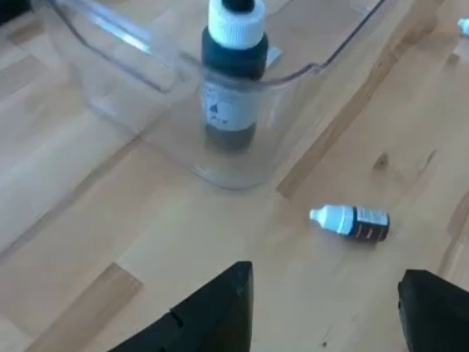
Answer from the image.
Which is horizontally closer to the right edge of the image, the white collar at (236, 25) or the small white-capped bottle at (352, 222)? the small white-capped bottle
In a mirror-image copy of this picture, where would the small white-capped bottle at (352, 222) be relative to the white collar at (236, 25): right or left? left
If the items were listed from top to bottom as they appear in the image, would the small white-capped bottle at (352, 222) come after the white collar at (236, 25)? yes
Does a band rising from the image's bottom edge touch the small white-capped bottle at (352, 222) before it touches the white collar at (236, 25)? yes
